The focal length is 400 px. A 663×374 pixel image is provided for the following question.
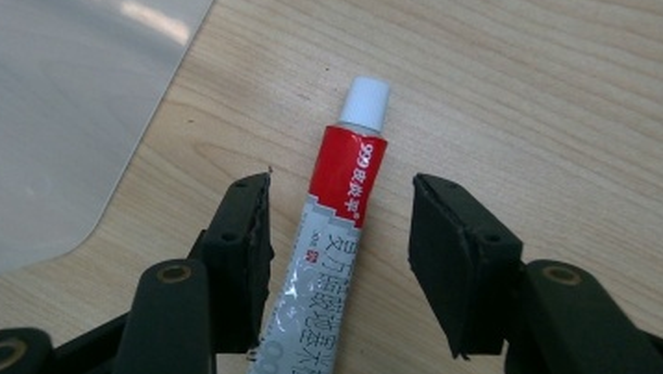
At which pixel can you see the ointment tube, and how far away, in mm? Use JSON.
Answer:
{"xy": [336, 236], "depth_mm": 131}

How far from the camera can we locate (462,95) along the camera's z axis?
15.0 centimetres

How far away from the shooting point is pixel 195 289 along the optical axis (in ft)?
0.210

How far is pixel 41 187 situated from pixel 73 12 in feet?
0.226

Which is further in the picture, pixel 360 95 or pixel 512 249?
pixel 360 95

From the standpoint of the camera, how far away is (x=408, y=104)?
15.0 centimetres

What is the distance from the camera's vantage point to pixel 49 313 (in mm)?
146

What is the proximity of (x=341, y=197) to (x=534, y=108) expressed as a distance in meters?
0.080

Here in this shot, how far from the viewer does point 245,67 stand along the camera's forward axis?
0.488ft

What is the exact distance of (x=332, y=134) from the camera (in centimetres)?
13.3

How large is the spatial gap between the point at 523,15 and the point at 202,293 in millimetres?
150

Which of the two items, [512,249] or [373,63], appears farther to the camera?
[373,63]

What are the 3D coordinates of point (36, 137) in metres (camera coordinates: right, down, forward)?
(-0.113, -0.019, 0.146)

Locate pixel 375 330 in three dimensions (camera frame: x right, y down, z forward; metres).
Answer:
(0.016, 0.052, 0.148)

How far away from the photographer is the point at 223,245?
0.071m

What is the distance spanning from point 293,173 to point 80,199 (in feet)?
0.268

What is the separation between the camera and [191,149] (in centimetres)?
14.8

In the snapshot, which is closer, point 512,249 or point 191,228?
point 512,249
